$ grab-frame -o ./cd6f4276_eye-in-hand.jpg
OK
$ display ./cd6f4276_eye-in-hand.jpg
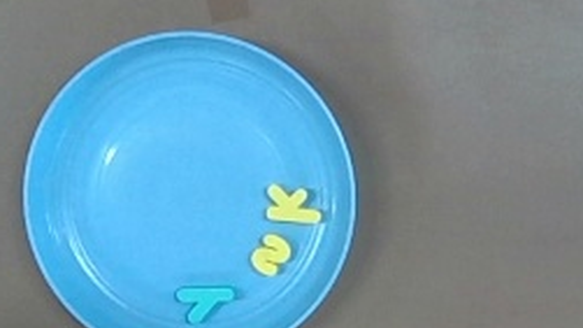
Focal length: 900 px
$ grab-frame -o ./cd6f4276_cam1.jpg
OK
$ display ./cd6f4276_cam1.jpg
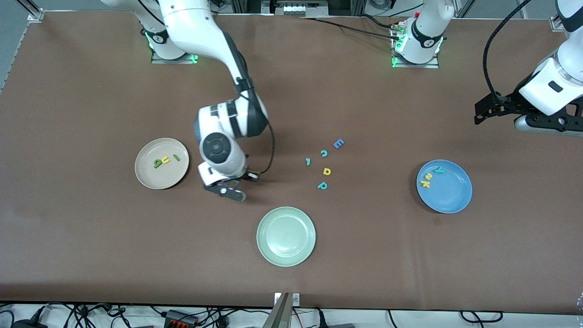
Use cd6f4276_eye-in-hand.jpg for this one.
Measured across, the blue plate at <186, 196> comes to 0.199 m.
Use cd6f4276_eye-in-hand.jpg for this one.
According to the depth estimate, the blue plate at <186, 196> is 0.555 m from the camera.
